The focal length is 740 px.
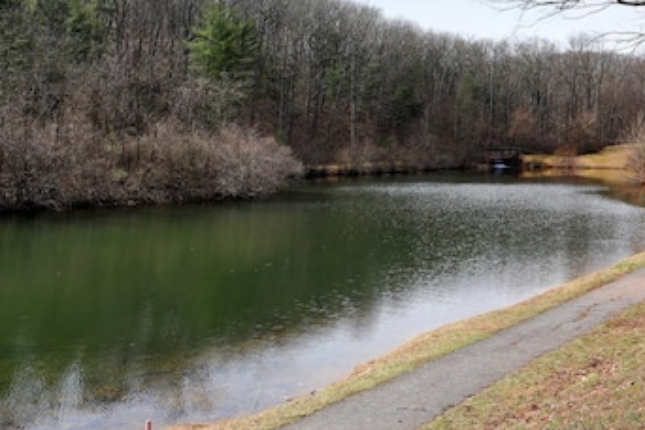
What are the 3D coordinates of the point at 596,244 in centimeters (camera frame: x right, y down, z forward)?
(1029, 104, 2885)

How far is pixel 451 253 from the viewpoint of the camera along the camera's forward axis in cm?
2676

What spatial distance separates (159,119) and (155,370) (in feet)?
105

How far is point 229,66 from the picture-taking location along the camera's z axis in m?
57.6

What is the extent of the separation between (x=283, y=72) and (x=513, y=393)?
211 feet

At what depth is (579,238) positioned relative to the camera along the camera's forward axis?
1198 inches

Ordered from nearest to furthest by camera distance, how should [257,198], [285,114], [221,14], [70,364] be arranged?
[70,364], [257,198], [221,14], [285,114]

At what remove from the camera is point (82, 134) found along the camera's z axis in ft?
123

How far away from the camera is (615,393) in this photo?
28.5 feet

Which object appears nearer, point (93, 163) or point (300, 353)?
point (300, 353)

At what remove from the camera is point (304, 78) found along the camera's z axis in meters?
74.9

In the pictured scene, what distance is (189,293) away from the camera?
64.9ft

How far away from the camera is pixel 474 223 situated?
3473 centimetres

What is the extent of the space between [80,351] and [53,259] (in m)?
10.2

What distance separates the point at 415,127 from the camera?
79181mm

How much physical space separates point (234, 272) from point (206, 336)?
22.2 feet

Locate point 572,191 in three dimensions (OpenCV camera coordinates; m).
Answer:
(17.20, -1.73, 52.50)

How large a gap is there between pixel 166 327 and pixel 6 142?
72.0ft

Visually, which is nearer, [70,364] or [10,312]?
[70,364]

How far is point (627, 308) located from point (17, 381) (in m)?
11.1

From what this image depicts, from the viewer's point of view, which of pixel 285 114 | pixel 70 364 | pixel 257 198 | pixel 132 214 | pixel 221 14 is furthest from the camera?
pixel 285 114

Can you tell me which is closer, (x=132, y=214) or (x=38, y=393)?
(x=38, y=393)

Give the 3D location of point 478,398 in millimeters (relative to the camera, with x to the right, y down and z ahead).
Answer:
(1975, 2335, 9909)
